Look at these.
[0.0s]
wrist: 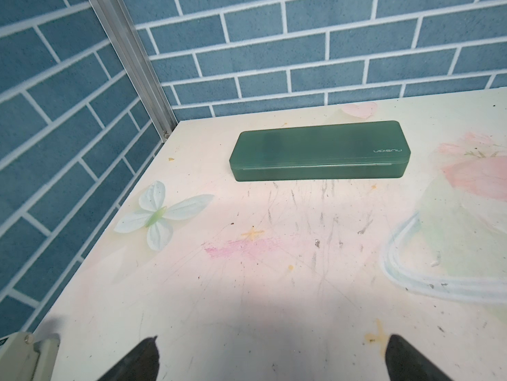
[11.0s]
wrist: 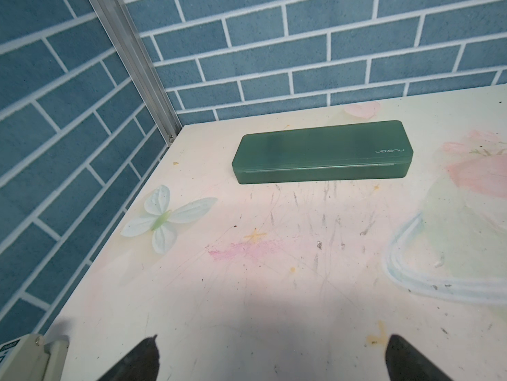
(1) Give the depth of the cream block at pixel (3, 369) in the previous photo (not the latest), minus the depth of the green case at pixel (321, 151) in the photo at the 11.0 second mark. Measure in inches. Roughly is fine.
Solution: -4 inches
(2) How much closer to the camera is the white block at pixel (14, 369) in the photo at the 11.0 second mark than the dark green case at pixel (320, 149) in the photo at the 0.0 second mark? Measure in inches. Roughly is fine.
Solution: 4 inches
